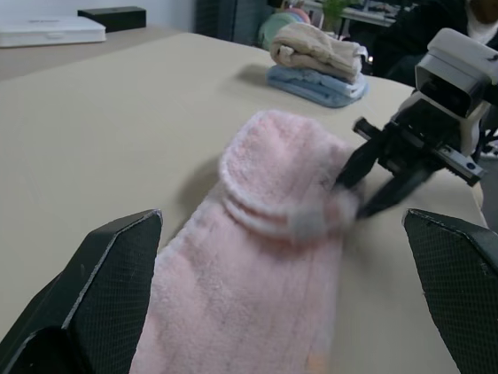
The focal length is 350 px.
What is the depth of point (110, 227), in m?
0.08
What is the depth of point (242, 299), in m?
0.21
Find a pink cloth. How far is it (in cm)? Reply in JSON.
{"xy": [237, 329], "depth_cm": 19.3}
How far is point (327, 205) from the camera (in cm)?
27.5
